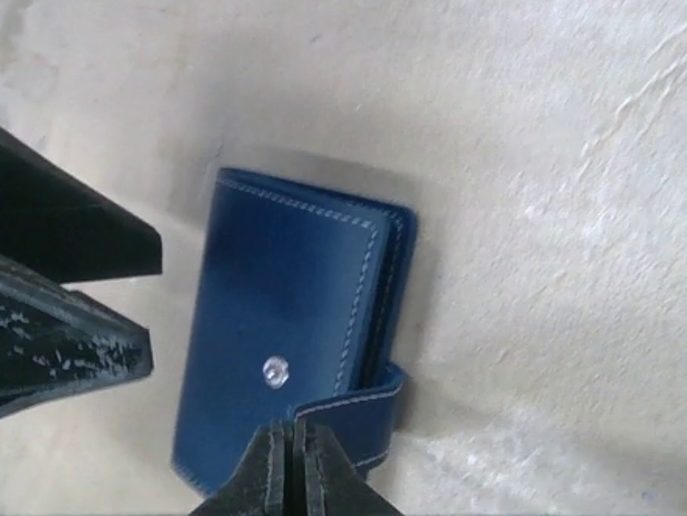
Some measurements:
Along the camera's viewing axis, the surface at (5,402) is 15.7 centimeters out.
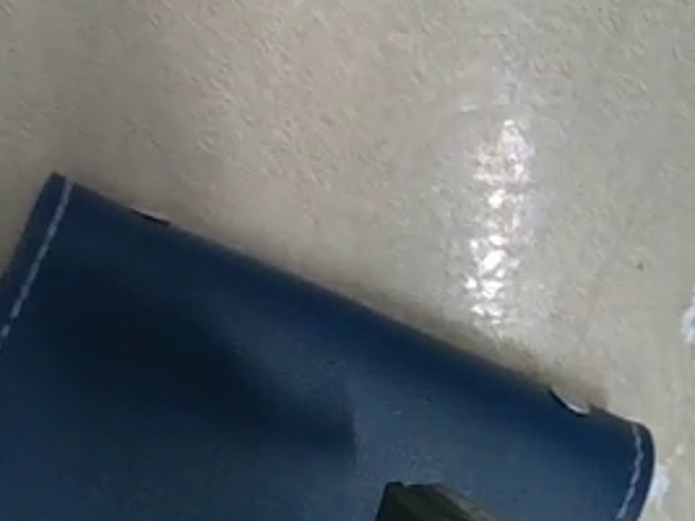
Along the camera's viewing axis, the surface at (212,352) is 16.2 centimeters out.
